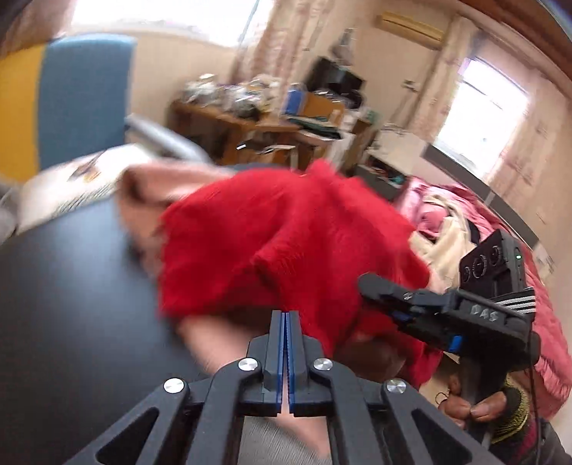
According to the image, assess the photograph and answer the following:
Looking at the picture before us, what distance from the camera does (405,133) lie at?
92.69 inches

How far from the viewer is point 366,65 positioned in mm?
2193

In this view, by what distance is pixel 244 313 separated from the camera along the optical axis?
0.22 meters

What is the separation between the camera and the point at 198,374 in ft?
0.58

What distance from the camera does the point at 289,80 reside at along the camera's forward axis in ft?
4.51

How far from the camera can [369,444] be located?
3.7cm

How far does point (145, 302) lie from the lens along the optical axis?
21.6 centimetres

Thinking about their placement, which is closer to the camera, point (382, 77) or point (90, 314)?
point (90, 314)

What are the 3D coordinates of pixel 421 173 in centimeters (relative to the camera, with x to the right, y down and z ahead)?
(143.7, -65.4, 219.1)

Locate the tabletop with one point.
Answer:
(58, 293)

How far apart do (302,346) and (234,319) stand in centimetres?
15.0

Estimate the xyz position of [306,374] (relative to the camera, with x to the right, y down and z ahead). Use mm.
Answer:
(7, 48, 70)

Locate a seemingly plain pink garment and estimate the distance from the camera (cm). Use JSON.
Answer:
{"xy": [143, 185], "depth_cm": 27.8}

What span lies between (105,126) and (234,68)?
0.99 metres

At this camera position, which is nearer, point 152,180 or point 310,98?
point 152,180

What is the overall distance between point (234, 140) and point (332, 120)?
118.1 cm

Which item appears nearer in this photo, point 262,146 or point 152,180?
point 152,180

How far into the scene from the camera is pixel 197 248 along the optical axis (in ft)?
0.68

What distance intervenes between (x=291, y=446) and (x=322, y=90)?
97.92 inches
